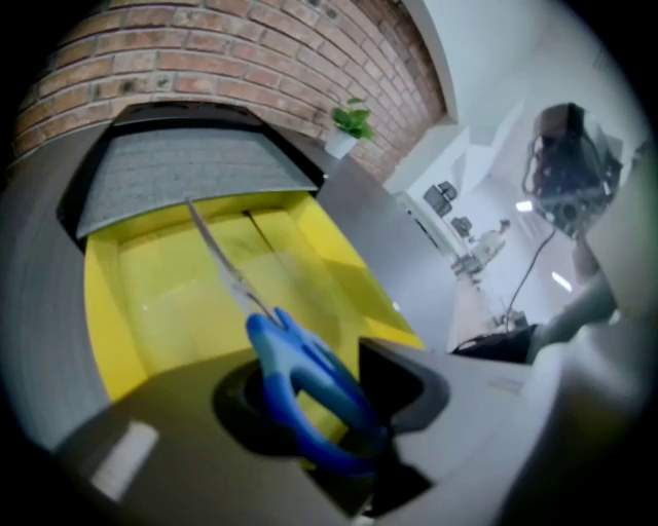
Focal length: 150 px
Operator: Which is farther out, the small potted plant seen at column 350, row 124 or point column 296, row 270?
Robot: It's the small potted plant seen at column 350, row 124.
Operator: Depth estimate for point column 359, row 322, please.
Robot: 15.7 centimetres, roughly.
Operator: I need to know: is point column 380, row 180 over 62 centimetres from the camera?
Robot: Yes.
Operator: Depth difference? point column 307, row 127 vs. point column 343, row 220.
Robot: Point column 307, row 127 sits 21.5 centimetres further back.
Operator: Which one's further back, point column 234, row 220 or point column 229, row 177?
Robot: Point column 234, row 220 is deeper.
